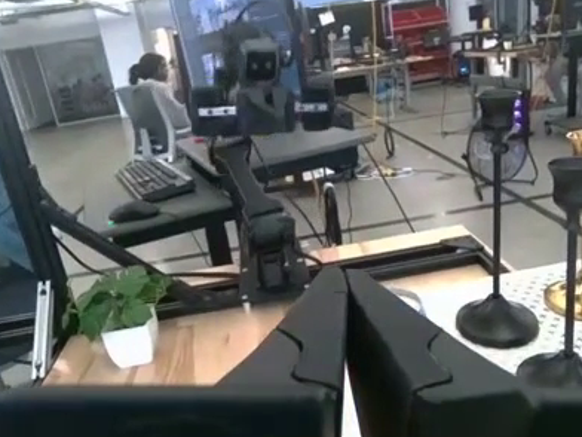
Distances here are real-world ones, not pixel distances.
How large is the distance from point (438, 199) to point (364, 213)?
0.534m

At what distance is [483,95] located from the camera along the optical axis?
350 mm

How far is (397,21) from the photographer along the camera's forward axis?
15.856 feet

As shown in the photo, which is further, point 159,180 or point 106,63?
point 106,63

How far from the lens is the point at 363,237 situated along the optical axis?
9.840ft

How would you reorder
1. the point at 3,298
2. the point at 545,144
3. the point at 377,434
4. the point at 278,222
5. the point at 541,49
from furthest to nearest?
the point at 541,49
the point at 545,144
the point at 3,298
the point at 278,222
the point at 377,434

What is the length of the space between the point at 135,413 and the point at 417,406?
0.035m

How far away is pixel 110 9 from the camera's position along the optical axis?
440.0 centimetres

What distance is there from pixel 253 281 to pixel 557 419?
0.829m

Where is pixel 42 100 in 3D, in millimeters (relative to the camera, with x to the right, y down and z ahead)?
(-2334, -1110, 4535)

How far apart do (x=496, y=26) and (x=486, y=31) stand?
114 millimetres

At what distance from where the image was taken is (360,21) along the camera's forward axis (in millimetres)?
4817

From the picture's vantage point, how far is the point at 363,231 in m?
3.071

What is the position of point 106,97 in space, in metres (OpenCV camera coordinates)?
(-1.768, -1.160, 4.624)

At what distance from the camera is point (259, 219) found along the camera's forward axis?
79.7cm

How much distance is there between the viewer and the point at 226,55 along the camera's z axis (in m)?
0.685

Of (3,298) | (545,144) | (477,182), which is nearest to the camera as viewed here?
(3,298)

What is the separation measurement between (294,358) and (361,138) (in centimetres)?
127.0

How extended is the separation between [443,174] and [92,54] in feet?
10.962

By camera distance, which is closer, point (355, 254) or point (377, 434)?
point (377, 434)

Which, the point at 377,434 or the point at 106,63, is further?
the point at 106,63

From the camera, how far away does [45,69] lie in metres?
4.457

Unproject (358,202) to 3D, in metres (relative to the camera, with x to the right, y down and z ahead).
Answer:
(0.492, -0.116, 3.534)
